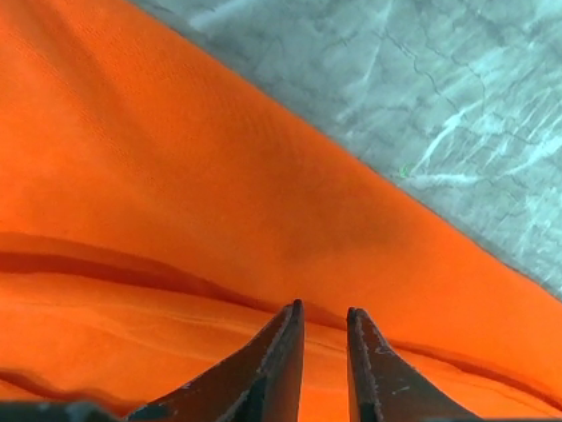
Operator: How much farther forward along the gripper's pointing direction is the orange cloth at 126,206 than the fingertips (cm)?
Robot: 1.9cm
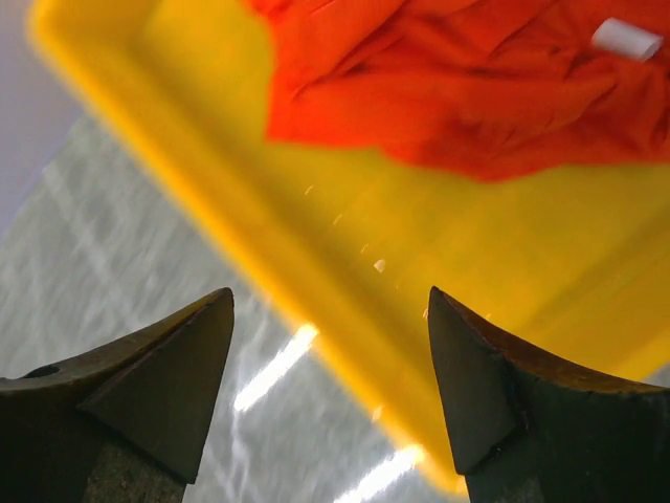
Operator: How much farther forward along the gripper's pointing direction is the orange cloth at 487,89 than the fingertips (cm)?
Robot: 12.9cm
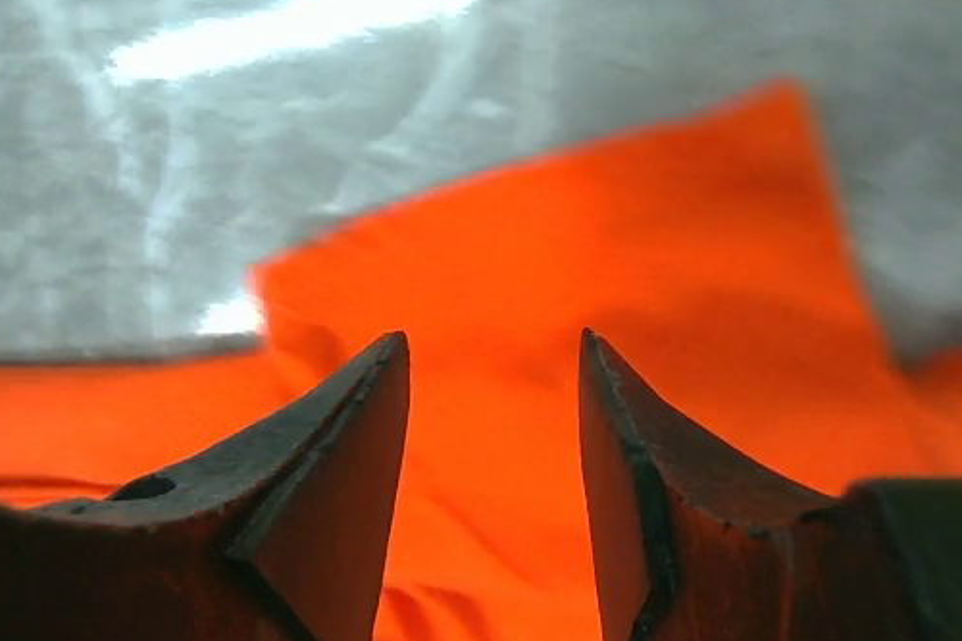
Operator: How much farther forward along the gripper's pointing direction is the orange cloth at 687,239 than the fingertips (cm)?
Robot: 5.0cm
